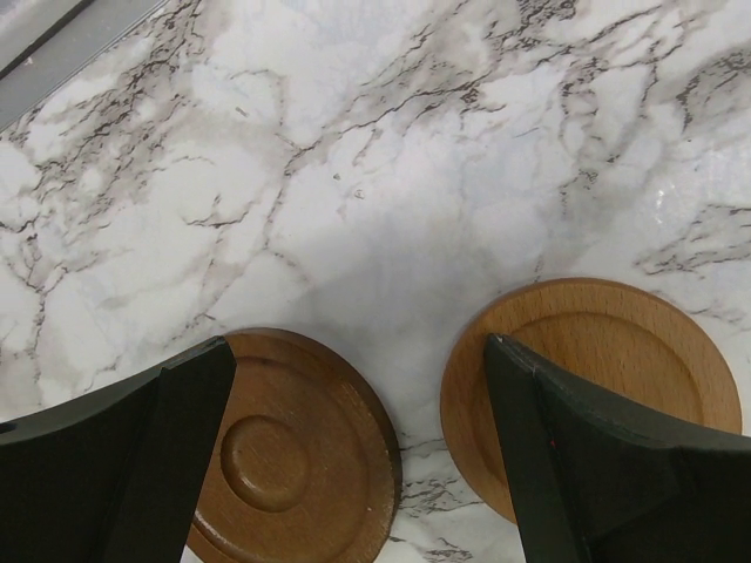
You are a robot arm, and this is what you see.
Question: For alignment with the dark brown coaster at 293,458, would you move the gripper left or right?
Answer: left

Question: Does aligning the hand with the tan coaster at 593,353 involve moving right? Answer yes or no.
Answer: yes

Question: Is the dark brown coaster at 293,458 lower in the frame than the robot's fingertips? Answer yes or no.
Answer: yes

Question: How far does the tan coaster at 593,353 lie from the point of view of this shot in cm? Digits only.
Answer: 14.4

